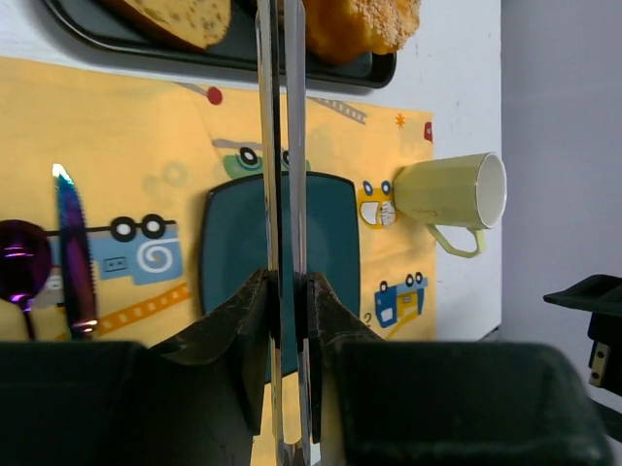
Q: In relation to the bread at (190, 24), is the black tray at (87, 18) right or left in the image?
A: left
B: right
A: A: left
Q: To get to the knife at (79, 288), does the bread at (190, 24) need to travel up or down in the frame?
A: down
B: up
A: A: down
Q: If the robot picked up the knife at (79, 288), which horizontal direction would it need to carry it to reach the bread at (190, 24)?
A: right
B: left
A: A: right
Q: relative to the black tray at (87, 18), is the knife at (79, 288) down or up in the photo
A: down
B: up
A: A: down
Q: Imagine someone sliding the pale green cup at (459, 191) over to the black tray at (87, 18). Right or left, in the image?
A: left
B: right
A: A: left
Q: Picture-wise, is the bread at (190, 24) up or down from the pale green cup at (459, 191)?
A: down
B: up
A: B: up
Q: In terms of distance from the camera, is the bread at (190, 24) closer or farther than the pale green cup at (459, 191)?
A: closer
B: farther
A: A: closer
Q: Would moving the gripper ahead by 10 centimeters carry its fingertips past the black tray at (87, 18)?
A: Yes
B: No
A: B: No
